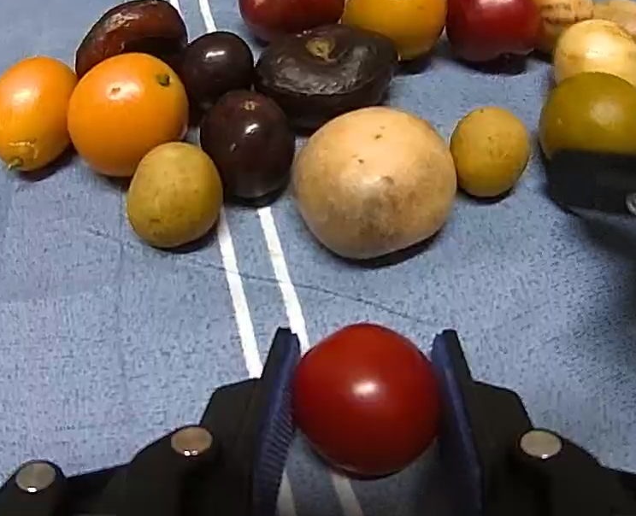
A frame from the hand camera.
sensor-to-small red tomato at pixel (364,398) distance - 10 centimeters
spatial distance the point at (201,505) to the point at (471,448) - 4 centimeters
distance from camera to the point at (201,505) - 7 centimeters
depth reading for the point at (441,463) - 11 centimeters
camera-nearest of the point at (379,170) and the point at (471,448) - the point at (471,448)
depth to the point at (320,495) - 11 centimeters
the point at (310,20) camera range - 18 centimeters
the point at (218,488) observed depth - 7 centimeters
